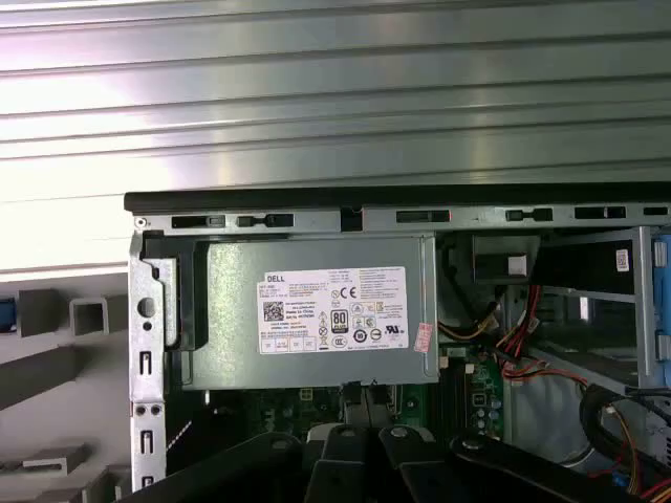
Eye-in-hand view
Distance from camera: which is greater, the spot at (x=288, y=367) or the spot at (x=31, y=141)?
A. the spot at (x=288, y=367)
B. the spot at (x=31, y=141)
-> B
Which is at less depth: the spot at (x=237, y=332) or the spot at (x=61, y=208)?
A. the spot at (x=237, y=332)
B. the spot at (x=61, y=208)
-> A
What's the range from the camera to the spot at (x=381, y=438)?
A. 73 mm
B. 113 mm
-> B
